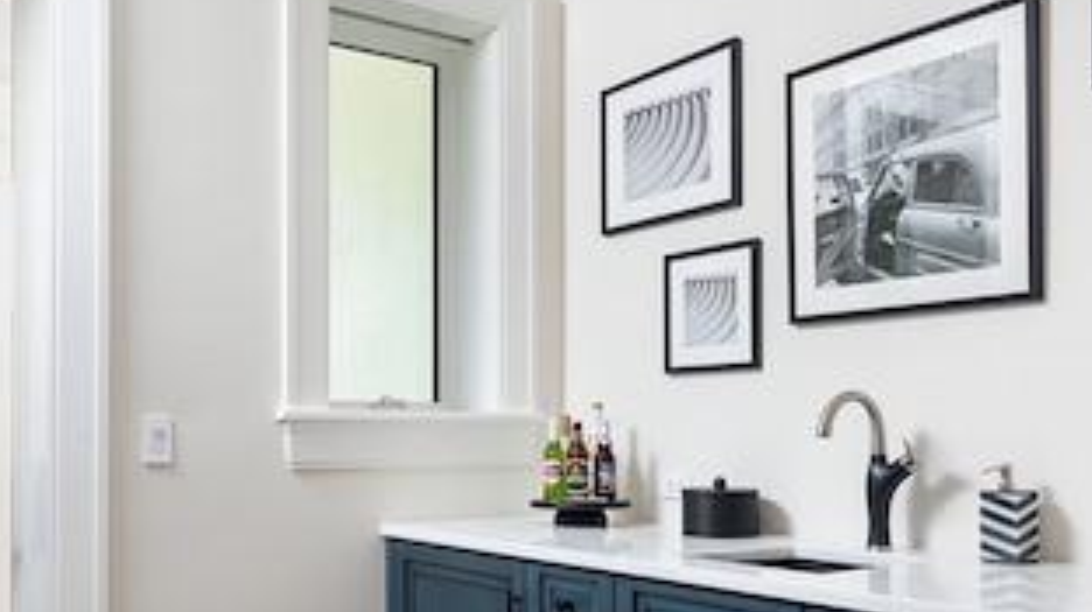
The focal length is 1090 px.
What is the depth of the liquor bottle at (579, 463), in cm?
306.2
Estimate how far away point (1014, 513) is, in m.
2.090
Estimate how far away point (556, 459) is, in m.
3.081
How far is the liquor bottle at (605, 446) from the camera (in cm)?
307.0
